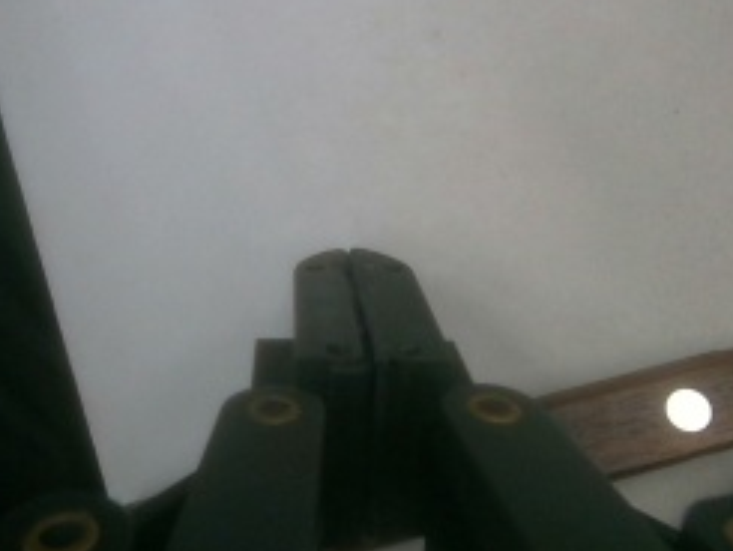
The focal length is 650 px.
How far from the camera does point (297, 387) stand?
73 millimetres

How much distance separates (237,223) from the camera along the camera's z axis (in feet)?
0.392

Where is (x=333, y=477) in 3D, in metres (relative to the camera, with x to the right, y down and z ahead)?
(-0.004, 0.024, 0.077)

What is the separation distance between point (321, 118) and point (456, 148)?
0.026 m

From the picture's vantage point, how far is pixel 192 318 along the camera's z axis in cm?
11.6

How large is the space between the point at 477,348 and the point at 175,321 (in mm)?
53

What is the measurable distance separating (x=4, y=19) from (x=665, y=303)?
14.5 cm

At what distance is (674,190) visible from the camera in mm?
115

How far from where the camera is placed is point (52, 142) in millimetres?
127

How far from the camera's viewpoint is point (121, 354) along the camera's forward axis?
0.115 m

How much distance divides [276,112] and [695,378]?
0.083m

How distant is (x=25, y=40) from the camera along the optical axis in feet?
0.438

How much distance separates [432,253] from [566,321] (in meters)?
0.024

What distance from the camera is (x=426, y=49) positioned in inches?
4.91

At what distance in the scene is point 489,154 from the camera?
11.9 centimetres

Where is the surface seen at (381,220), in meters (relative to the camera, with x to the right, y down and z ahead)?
(0.002, -0.010, 0.117)

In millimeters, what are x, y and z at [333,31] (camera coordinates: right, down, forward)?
(-7, -48, 127)

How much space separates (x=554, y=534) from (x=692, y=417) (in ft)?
0.173
